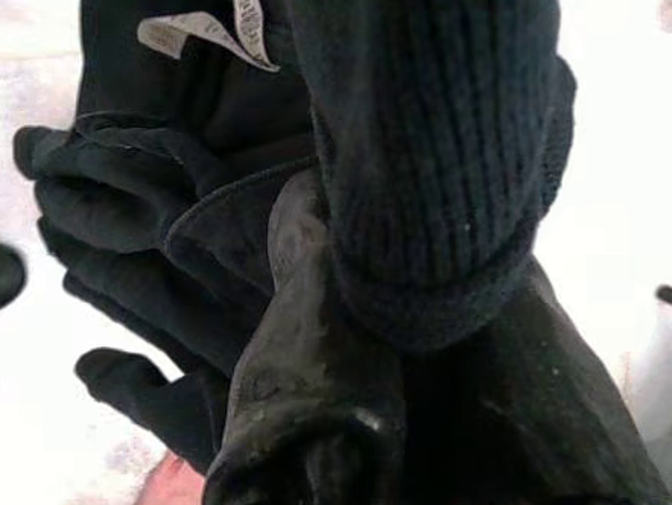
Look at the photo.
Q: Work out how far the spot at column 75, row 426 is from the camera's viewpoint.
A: Estimated at 23.9 in.
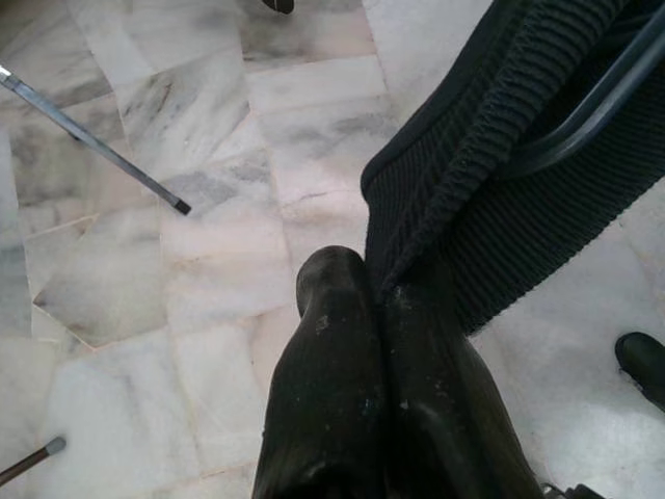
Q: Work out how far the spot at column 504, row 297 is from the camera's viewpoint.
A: Estimated at 3.5 in.
